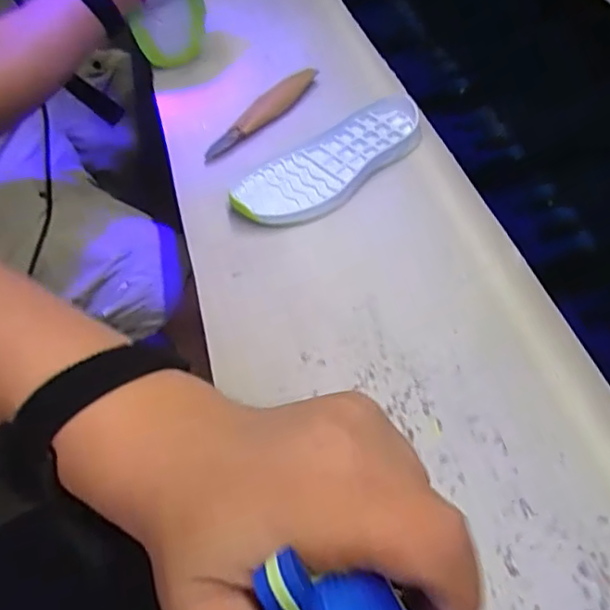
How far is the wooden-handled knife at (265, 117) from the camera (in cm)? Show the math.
Edges: (204, 157), (316, 72)
Physical size parallel to the image plane ≈ 14.6 cm
Apparent size = √((316 − 204)² + (157 − 72)²) = 141 px
Focal length ≈ 600 px
Depth = focal length × physical size / apparent size = 600 × 14.6 / 141 = 62.1 cm
